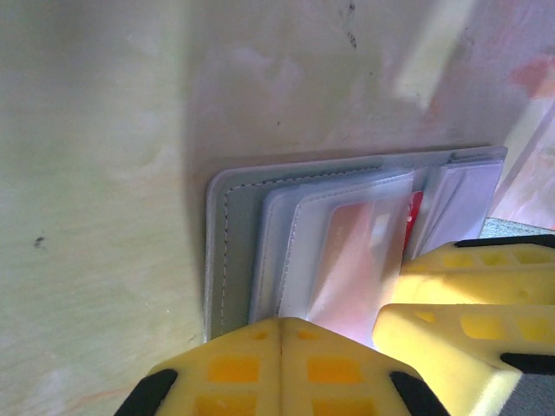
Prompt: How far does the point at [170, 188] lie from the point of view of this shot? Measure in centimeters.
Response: Roughly 6.7 cm.

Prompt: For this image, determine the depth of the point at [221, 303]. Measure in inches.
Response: Maybe 3.3 in.

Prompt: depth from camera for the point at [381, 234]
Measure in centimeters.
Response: It's about 11.0 cm away.

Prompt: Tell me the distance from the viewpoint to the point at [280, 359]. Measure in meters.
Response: Roughly 0.068 m.

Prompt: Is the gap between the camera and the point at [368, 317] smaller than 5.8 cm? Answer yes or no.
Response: No.

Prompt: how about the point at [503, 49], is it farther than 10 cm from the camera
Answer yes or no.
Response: Yes.

